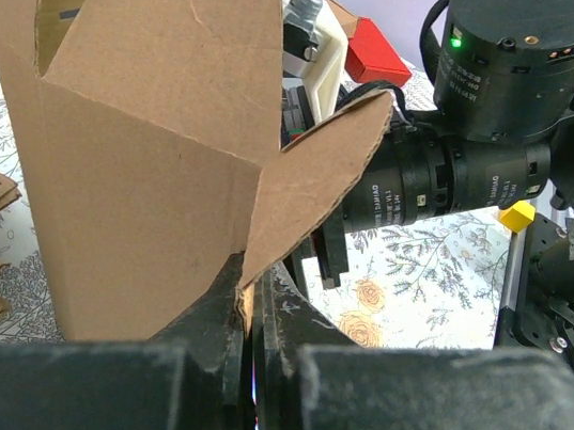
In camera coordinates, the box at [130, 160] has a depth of 149 millimetres.
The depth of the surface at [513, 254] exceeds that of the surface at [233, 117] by 369 millimetres.
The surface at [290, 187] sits 116 millimetres from the camera.
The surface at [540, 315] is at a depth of 440 millimetres.
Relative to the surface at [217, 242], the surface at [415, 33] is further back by 549 millimetres.
